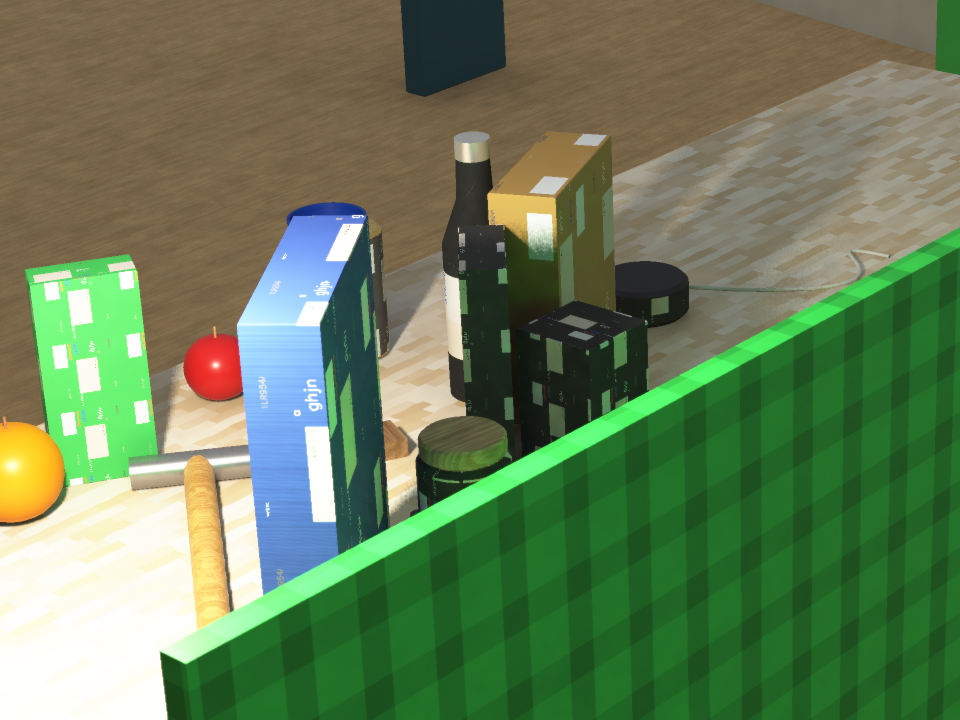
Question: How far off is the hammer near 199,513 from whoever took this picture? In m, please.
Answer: 1.90 m

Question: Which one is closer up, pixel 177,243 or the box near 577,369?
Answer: the box near 577,369

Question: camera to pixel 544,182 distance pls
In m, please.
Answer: 2.02 m

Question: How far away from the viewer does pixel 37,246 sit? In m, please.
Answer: 4.76 m

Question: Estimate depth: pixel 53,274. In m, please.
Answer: 1.96 m

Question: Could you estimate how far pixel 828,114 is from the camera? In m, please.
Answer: 2.78 m

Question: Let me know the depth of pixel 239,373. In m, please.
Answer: 2.13 m

